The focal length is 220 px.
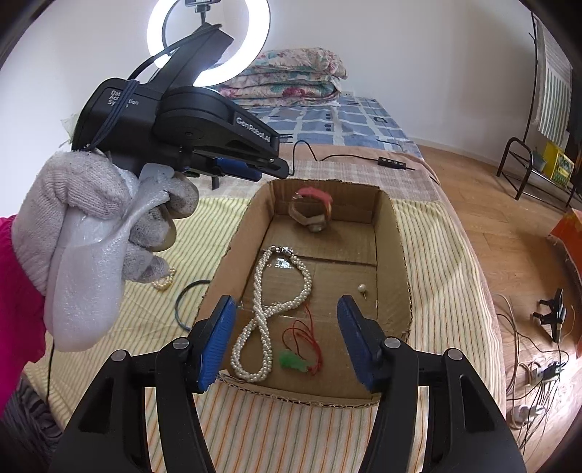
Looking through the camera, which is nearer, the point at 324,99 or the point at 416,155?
the point at 416,155

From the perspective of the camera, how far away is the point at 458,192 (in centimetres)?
93.6

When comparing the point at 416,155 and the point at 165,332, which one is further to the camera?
the point at 416,155

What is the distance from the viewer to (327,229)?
31.1cm

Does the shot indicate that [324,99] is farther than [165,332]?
Yes

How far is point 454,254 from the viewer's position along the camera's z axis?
0.261m

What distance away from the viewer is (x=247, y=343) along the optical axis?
205 mm

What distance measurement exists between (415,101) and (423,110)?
0.095m

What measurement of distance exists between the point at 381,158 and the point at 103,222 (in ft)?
1.726

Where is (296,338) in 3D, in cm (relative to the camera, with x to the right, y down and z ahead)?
(1.0, 9.5, 20.8)

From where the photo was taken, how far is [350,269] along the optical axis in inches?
10.35

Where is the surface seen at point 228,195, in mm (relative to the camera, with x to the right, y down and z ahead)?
(-107, -85, 400)

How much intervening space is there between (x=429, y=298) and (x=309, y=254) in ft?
0.533

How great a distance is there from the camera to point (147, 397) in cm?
16.5

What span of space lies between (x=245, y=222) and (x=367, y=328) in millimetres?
200

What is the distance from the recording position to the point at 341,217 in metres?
0.320

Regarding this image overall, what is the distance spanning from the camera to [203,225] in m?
0.346

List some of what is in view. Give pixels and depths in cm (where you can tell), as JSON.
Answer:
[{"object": "pearl bracelet", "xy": [164, 282]}, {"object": "red-strap watch", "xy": [313, 211], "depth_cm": 31.0}, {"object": "dark thin bangle", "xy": [184, 302]}, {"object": "small pearl stud", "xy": [362, 288], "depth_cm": 24.2}, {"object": "twisted pearl necklace", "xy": [269, 309]}, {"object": "cardboard box", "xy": [395, 255], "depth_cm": 21.6}]
